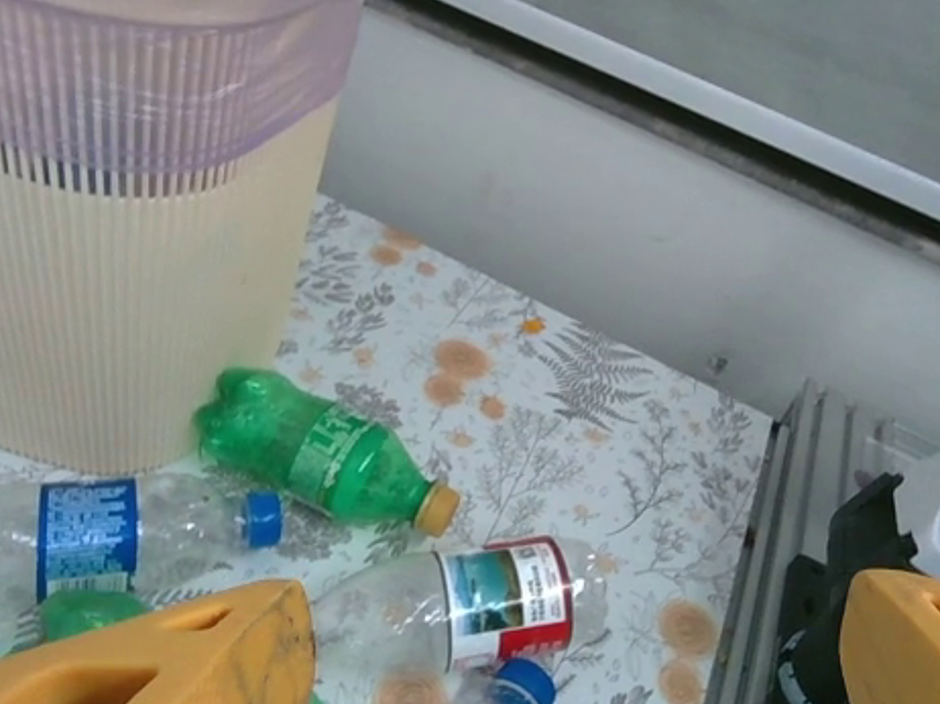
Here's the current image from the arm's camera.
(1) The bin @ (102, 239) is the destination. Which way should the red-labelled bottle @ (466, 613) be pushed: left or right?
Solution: left
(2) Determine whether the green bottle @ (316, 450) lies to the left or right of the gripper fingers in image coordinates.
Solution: left
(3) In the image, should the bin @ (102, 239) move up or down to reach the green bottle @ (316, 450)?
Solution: down
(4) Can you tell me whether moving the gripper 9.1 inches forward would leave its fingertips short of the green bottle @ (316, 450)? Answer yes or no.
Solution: yes
